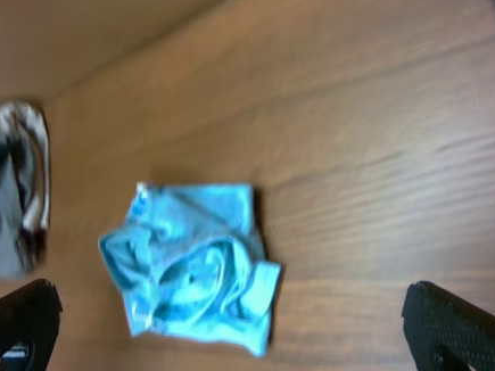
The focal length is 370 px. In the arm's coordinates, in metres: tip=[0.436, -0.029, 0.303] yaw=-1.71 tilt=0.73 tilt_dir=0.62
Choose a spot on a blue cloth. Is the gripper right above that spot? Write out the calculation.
Blue cloth: at (195, 278)
Spot straight below the gripper: (400, 223)
Offset right in the picture ≈ -0.218 m
Offset up in the picture ≈ -0.072 m
Picture right, in the arm's axes = (cos(yaw), sin(yaw)) = (cos(-1.71), sin(-1.71)) = (-0.139, -0.990)
Picture up, in the arm's axes = (-sin(yaw), cos(yaw)) = (0.990, -0.139)
Move = offset right · picture right + offset up · picture up = -0.218 · (-0.139, -0.990) + (-0.072) · (0.990, -0.139) = (-0.041, 0.226) m
Goal = tip + move = (0.436, -0.029) + (-0.041, 0.226) = (0.395, 0.197) m
Distance to move = √((-0.041)² + 0.226²) = 0.230 m
Lined up (within 0.02 m)? 0.230 ≥ 0.02, so no
